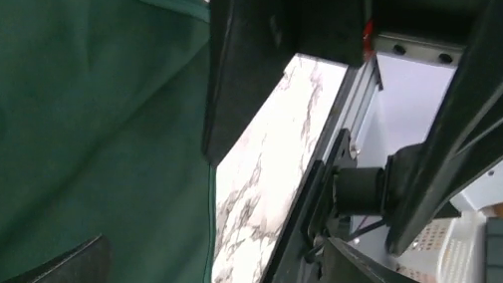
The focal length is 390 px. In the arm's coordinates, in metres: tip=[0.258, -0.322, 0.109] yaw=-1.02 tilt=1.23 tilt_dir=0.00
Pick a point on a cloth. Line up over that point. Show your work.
Cloth: at (60, 68)
Going straight down, the gripper lands at: (68, 240)
Offset right in the picture ~ -0.010 m
Offset up in the picture ~ 0.087 m
Picture right, in the arm's axes = (cos(yaw), sin(yaw)) = (cos(-1.02), sin(-1.02)) = (0.523, -0.852)
Picture up, in the arm's axes = (-sin(yaw), cos(yaw)) = (0.852, 0.523)
Move = offset right * picture right + offset up * picture up = -0.010 * (0.523, -0.852) + 0.087 * (0.852, 0.523) = (0.069, 0.054) m
New position = tip + move = (0.258, -0.322) + (0.069, 0.054) = (0.327, -0.268) m
Length of the move = sqrt(0.069**2 + 0.054**2) = 0.088 m
Already lined up (within 0.02 m)? 0.088 >= 0.02, so no
